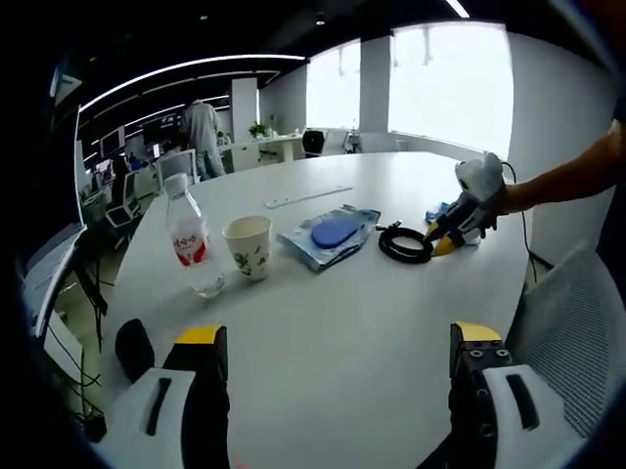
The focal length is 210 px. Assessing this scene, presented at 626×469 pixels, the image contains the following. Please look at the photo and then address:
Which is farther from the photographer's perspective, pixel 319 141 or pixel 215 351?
pixel 319 141

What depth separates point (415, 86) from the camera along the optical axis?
200.3 centimetres

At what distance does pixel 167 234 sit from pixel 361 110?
3.353 meters

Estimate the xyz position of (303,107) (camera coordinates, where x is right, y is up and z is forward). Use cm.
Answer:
(-63.8, 300.6, 396.2)

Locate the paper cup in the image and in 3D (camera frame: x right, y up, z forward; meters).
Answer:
(247, 248), at (-0.112, -0.011, 0.259)

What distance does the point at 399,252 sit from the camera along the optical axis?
1.142 ft

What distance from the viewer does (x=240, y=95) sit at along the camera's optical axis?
410.1 cm

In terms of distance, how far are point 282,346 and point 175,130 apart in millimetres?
3107

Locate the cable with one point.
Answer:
(405, 244)

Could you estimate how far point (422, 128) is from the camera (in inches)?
87.28

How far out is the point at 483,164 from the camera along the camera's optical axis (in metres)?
0.239

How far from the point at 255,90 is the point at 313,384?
20.565ft

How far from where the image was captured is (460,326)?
83 millimetres

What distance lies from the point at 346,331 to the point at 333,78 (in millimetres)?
4250

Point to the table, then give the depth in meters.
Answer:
(333, 314), 0.250 meters

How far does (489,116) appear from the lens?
1436mm

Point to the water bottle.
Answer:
(191, 240)

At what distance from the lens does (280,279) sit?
302mm

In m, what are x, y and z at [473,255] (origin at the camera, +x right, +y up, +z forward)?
(0.290, -0.030, 0.350)

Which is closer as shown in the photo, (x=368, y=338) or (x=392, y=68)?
(x=368, y=338)

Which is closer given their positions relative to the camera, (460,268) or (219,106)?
(460,268)

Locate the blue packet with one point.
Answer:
(442,207)
